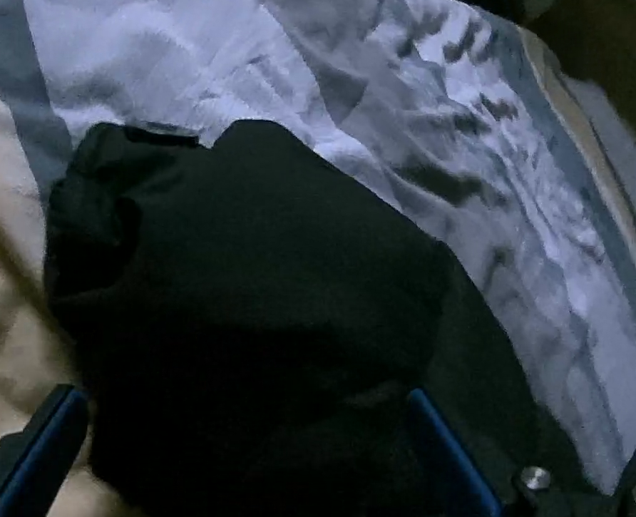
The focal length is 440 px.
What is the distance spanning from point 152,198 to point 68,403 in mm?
61

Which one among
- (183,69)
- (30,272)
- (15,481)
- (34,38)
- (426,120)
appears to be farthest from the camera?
(426,120)

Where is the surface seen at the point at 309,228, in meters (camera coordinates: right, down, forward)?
(-0.002, -0.009, 0.137)

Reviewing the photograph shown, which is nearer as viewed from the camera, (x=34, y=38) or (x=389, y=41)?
(x=34, y=38)

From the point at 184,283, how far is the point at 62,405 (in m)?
0.045

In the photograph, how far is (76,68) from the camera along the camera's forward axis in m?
0.176

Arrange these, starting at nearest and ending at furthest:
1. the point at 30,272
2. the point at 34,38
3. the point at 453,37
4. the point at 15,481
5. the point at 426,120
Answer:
the point at 15,481, the point at 30,272, the point at 34,38, the point at 426,120, the point at 453,37

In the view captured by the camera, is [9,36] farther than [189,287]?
Yes

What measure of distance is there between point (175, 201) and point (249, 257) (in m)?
0.027

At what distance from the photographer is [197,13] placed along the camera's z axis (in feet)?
0.792

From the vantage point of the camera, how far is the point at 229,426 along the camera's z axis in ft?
0.386

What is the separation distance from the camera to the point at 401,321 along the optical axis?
14.8cm

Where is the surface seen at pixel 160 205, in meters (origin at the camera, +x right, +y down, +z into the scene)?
(-0.044, -0.015, 0.118)

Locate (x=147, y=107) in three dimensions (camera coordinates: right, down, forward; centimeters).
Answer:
(-8.1, -7.5, 19.6)

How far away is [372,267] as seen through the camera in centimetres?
14.7

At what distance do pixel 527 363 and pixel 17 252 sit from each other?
34.9 centimetres

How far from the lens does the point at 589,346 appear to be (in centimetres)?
45.1

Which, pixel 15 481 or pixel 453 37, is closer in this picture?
pixel 15 481

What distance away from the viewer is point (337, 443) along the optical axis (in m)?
0.121

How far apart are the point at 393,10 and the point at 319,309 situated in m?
0.452

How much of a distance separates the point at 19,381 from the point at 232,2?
26.5 cm

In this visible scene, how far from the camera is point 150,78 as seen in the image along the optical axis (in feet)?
0.664

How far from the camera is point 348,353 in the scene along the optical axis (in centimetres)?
12.7
